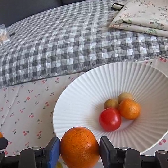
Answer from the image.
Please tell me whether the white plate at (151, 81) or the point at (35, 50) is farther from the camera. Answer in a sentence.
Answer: The point at (35, 50) is further away.
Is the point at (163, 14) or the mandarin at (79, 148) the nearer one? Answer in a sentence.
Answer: The mandarin at (79, 148) is nearer.
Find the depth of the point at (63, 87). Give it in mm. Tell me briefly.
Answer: About 427 mm.
